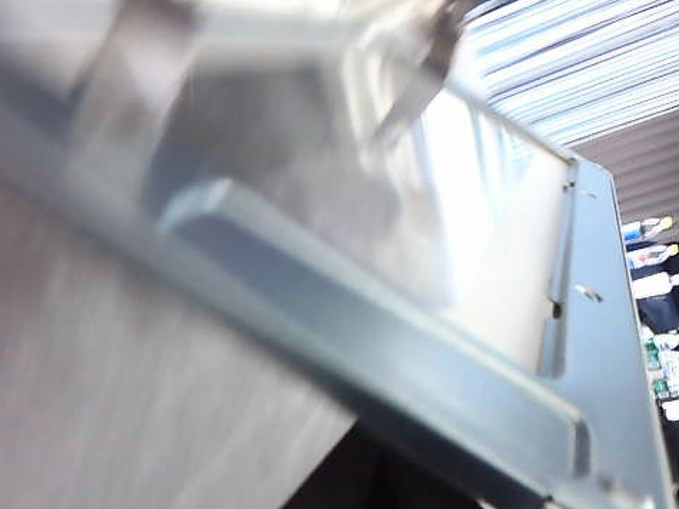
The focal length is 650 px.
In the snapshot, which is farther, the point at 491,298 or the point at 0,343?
the point at 0,343

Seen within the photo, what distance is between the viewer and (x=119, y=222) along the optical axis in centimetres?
11.9

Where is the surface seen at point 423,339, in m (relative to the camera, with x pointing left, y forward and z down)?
(-0.014, 0.105, 0.014)

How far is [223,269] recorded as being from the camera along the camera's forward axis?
0.11m

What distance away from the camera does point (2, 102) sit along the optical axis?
17.3 centimetres

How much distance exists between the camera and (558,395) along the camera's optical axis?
10.8 centimetres

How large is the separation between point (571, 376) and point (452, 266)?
96 millimetres

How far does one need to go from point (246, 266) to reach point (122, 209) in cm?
2.6

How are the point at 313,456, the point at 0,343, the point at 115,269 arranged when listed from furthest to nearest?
1. the point at 313,456
2. the point at 115,269
3. the point at 0,343

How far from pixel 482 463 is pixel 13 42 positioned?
18.9 centimetres

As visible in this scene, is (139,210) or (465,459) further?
(139,210)

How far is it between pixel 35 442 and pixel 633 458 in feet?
0.50

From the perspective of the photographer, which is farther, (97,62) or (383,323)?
(97,62)

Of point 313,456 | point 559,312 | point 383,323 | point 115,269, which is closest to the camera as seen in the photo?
point 383,323

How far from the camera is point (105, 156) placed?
0.466ft

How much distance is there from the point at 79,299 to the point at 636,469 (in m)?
0.17

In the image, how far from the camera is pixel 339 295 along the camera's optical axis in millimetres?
110

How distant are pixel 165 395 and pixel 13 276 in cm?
6.4

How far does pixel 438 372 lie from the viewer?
10.0cm

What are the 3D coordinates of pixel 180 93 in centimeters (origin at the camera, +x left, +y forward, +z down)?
(6.1, 25.8, -6.2)

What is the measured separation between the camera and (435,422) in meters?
0.09

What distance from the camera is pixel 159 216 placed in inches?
4.62

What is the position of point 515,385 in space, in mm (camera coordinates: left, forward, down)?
(-28, 101, 21)
